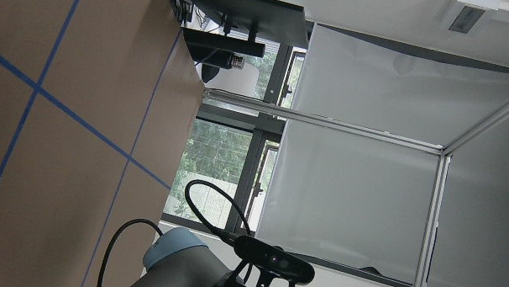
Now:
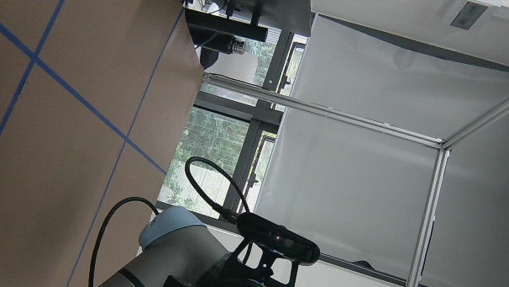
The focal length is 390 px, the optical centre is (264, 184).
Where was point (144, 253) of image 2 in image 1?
[148, 274]
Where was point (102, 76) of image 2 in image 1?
[104, 99]
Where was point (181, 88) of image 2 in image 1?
[182, 105]
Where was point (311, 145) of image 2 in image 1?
[314, 153]
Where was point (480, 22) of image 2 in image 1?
[478, 25]
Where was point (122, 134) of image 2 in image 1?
[125, 153]
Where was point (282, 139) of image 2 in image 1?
[285, 149]
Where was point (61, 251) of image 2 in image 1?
[68, 270]
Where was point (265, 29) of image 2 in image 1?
[262, 45]
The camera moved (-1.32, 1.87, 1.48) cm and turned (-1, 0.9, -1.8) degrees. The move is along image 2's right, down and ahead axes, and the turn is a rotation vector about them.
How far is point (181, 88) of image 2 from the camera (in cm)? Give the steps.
Match in image 1: (182, 105)
Lens distortion: small
With the camera's turn undone = (182, 105) rotated by (1, -0.9, 1.8) degrees = (178, 95)
Disparity in y = 95 - 88 = 7 px, too small to triangulate
Depth ≈ 126.6 cm
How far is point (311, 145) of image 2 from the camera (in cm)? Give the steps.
Match in image 1: (314, 153)
Lens distortion: small
With the camera's turn undone = (314, 153) rotated by (1, -0.9, 1.8) degrees = (309, 148)
Disparity in y = 148 - 145 = 3 px, too small to triangulate
Depth ≈ 277.8 cm
